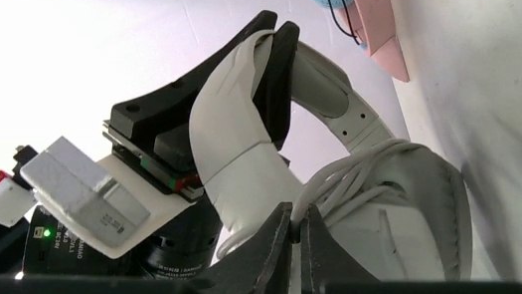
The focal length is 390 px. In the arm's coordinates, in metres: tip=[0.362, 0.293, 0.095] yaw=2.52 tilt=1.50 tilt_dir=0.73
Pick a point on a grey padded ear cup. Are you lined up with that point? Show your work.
Grey padded ear cup: at (446, 222)
Spot straight below the gripper: (336, 200)
Offset right in the picture ≈ 0.055 m
Offset up in the picture ≈ -0.025 m
Picture right, in the arm's axes = (cos(yaw), sin(yaw)) = (cos(2.52), sin(2.52)) = (-0.813, 0.582)
Picture up, in the arm's axes = (-sin(yaw), cos(yaw)) = (-0.582, -0.813)
Move = offset right × picture right + offset up × picture up = 0.055 × (-0.813, 0.582) + (-0.025) × (-0.582, -0.813) = (-0.030, 0.052) m
Goal = tip + move = (0.362, 0.293) + (-0.030, 0.052) = (0.332, 0.345) m
Distance to move = √((-0.030)² + 0.052²) = 0.060 m
Lined up (within 0.02 m)? 0.060 ≥ 0.02, so no
